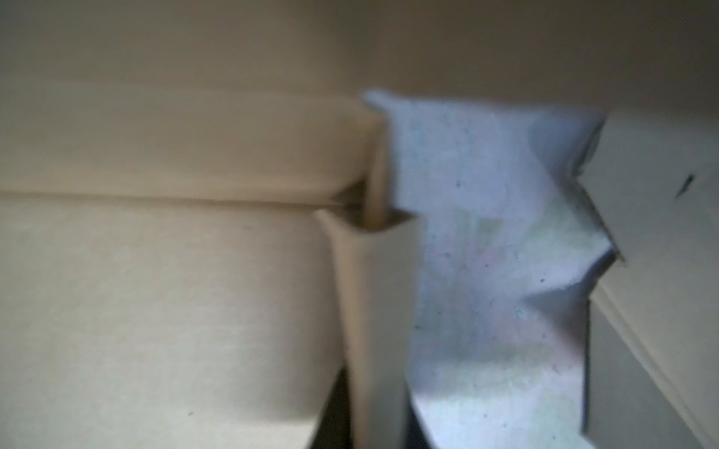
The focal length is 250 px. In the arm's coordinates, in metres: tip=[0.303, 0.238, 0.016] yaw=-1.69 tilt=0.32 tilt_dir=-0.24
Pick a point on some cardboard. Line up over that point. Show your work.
Cardboard: at (648, 178)
Going straight down, the gripper lands at: (362, 370)
Offset right in the image ≈ 0.101 m
Offset up in the image ≈ 0.068 m
Image right, in the arm's axes = (cos(yaw), sin(yaw)) = (cos(-1.69), sin(-1.69)) = (-0.119, -0.993)
Image up, in the arm's axes = (-sin(yaw), cos(yaw)) = (0.993, -0.119)
Move = offset right × image right + offset up × image up = 0.101 × (-0.119, -0.993) + 0.068 × (0.993, -0.119) = (0.056, -0.108) m
Target = tip + move = (0.303, 0.238) + (0.056, -0.108) = (0.359, 0.130) m
Distance to move = √(0.056² + (-0.108)²) = 0.122 m
Lined up before moving (within 0.02 m)? 0.122 ≥ 0.02, so no
